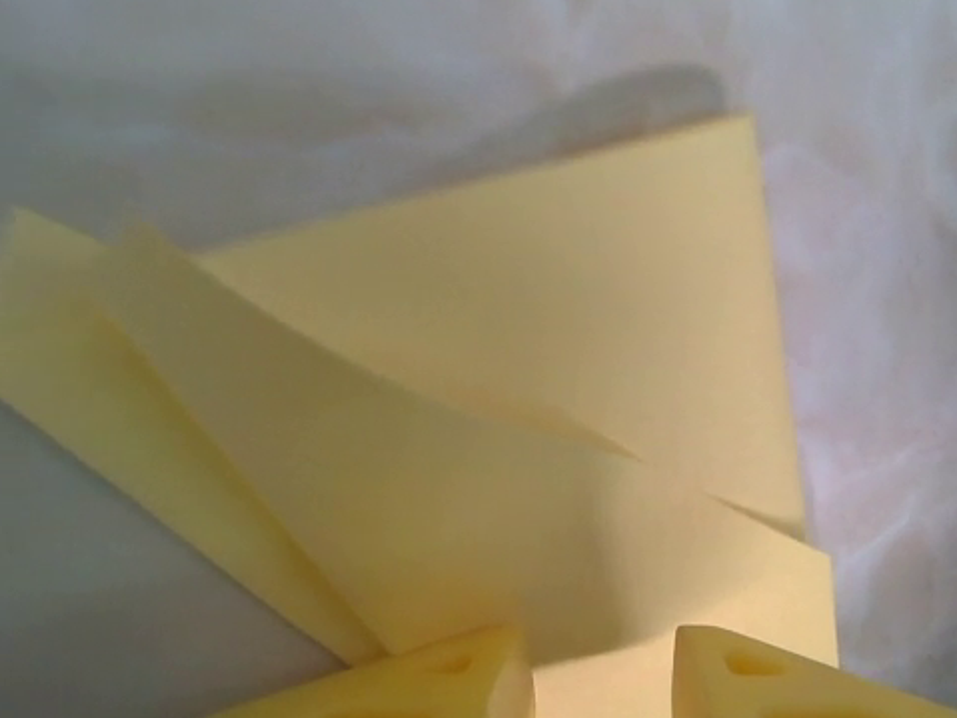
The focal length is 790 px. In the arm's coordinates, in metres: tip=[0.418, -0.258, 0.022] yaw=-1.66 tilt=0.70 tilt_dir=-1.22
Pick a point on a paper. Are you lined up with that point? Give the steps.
Paper: pixel (452, 491)
Spot straight below the gripper: (582, 648)
Gap right in the image ≈ -0.017 m
Gap up in the image ≈ 0.024 m
Image right, in the arm's axes = (cos(yaw), sin(yaw)) = (cos(-1.66), sin(-1.66)) = (-0.089, -0.996)
Image up, in the arm's axes = (-sin(yaw), cos(yaw)) = (0.996, -0.089)
Move = gap right * image right + gap up * image up = -0.017 * (-0.089, -0.996) + 0.024 * (0.996, -0.089) = (0.025, 0.015) m
New position = tip + move = (0.418, -0.258) + (0.025, 0.015) = (0.443, -0.243) m
Distance to move = sqrt(0.025^2 + 0.015^2) = 0.029 m
Lined up (within 0.02 m)? 0.029 >= 0.02, so no
